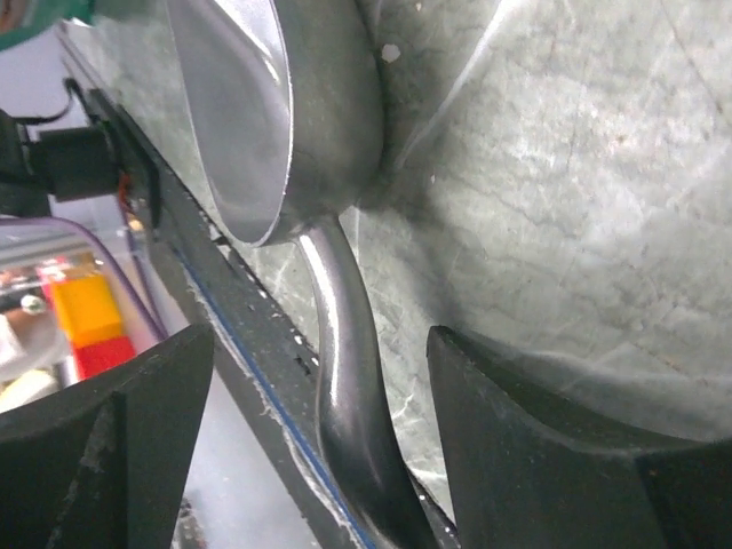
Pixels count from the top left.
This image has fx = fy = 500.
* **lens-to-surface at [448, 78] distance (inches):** 5
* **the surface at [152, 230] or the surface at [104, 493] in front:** surface at [104, 493]
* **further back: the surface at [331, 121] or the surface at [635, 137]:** surface at [331, 121]
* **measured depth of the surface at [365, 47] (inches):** 5
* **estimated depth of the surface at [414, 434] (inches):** 7
